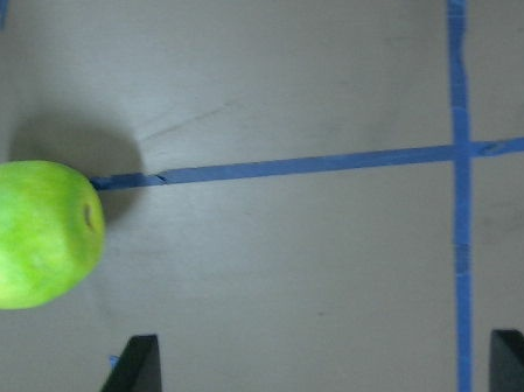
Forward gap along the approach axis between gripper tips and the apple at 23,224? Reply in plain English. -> The forward distance from the fingertips along the approach axis to the apple at 23,224 is 11.7 cm.
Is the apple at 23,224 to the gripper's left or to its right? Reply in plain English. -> The apple at 23,224 is positioned to the gripper's left.
